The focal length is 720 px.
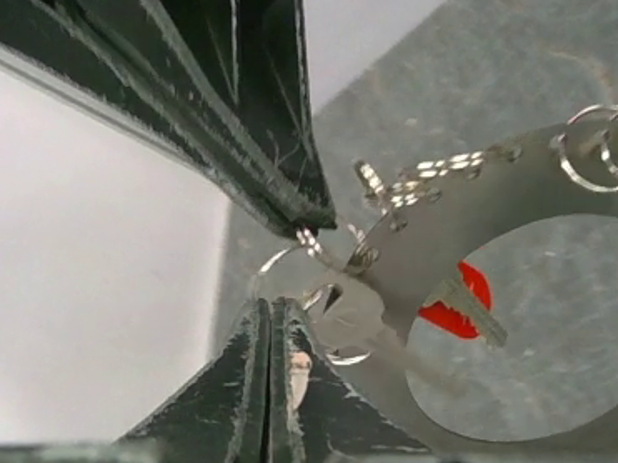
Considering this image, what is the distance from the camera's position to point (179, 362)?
942 mm

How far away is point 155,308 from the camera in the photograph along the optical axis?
96.3 centimetres

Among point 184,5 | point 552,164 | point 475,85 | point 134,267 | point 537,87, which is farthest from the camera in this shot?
point 134,267

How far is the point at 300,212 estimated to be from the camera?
0.590ft

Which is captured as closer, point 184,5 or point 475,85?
point 184,5

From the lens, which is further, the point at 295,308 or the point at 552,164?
the point at 552,164

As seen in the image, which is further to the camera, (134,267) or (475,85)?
(134,267)

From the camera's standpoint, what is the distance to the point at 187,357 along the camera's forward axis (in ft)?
3.131

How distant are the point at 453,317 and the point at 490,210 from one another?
0.138 feet

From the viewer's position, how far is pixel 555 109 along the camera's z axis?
0.625 meters

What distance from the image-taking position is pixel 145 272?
981 mm

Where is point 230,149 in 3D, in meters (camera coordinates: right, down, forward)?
(-0.020, -0.020, 0.178)

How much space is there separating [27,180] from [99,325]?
0.701ft

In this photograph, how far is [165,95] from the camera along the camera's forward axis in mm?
178

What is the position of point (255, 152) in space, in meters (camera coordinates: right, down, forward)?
(-0.013, -0.020, 0.178)

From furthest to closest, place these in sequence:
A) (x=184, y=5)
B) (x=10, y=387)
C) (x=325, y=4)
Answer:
(x=325, y=4)
(x=10, y=387)
(x=184, y=5)

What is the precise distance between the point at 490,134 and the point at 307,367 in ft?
1.994

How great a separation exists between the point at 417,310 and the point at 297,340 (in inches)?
3.16

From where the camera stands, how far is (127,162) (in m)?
1.045

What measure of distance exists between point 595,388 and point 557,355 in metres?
0.040

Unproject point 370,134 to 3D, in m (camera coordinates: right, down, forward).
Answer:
(0.072, -0.115, 0.852)

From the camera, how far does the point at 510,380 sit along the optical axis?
54.4 centimetres
